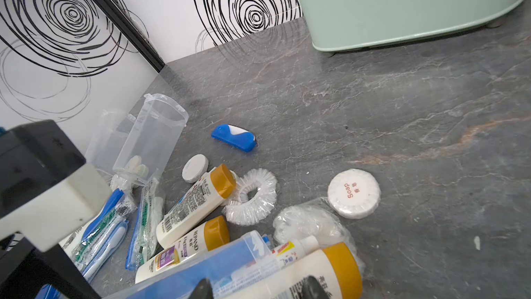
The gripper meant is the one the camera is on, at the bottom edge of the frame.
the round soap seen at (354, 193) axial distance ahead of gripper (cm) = 11.4
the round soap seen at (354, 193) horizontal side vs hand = right
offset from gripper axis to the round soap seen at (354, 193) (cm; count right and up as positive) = [8.8, -3.4]
